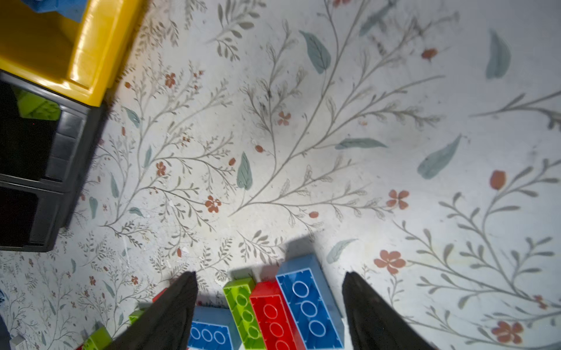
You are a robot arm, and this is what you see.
Tell me the along-axis distance from the gripper's tips to the yellow plastic bin @ (84,61). (Unit: mm)
144 mm along the approach axis.
How do I reposition the tool tip sideways and up or down so it's aimed at the red brick @ (273,318), in mm?
0 mm left and 95 mm down should do it.
Compute the depth of the black plastic bin @ (70,145) in camera coordinates. (Unit: mm)
The camera is 219 mm from the black plastic bin @ (70,145).
Seen from my wrist camera, is the long blue brick @ (306,300) above or below my line, and how far, in mm?
Around 68 mm down, I think.
quick check: the lime-green brick @ (242,306) left or right of the tool tip
left
Is the long blue brick @ (306,300) beyond where the jaws end up after a 19 mm advance along their pointing direction?
Yes
Relative to the TCP, is the long blue brick @ (306,300) off to the right?
Yes
